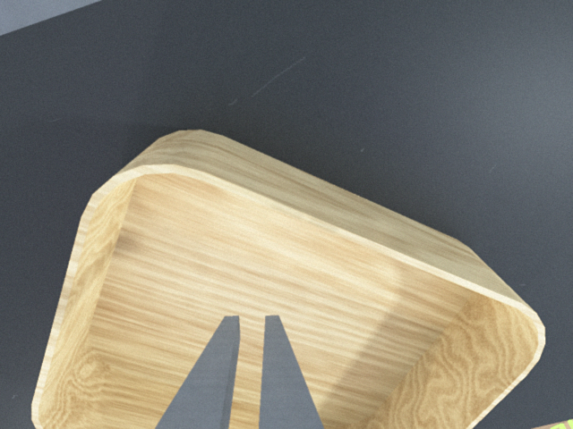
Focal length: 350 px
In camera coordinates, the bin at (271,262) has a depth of 18.2 centimeters.
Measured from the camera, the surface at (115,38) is 13.8 centimeters away.
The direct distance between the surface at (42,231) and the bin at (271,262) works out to 11.2 centimeters.
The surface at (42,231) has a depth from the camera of 17.1 centimeters.
